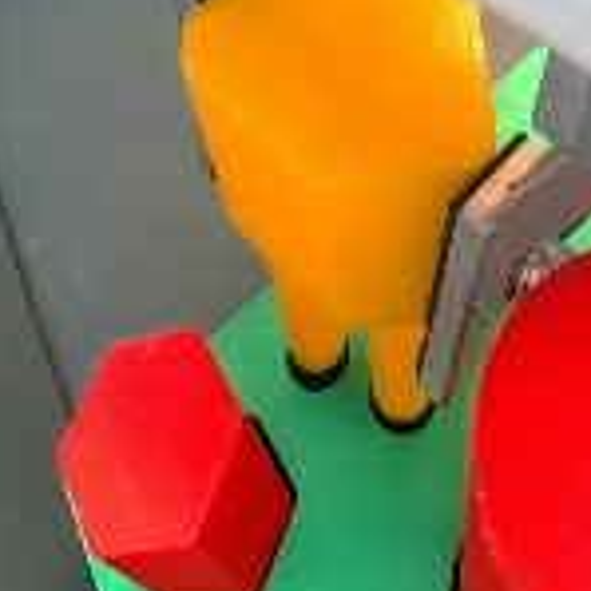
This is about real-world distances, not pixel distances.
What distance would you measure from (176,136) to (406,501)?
21.7 centimetres

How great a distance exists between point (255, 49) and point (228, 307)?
160mm

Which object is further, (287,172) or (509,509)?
(287,172)

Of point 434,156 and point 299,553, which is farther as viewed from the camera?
point 299,553

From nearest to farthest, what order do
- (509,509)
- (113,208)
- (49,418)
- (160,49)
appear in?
(509,509)
(49,418)
(113,208)
(160,49)

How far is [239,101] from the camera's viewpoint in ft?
0.442

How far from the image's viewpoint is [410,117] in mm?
125

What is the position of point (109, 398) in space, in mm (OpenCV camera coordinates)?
(-50, 21, 166)

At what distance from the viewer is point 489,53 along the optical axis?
1.044ft

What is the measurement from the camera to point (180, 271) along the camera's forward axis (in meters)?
0.307

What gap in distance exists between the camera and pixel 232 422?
0.510 feet

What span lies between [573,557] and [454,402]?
0.118 m

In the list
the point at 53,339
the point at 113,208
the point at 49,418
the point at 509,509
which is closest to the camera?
the point at 509,509

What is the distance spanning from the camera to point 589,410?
86mm

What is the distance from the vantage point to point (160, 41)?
0.380 m

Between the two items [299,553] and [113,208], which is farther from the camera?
[113,208]

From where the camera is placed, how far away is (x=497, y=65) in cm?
31.4

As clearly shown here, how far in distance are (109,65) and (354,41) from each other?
282 mm

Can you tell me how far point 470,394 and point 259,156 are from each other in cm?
10.0

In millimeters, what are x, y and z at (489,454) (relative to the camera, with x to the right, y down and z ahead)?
(28, 17, 87)

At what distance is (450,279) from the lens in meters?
0.122

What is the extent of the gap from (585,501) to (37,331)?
274mm

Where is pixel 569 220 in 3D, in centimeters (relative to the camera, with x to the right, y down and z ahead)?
(4.7, -1.0, 10.7)
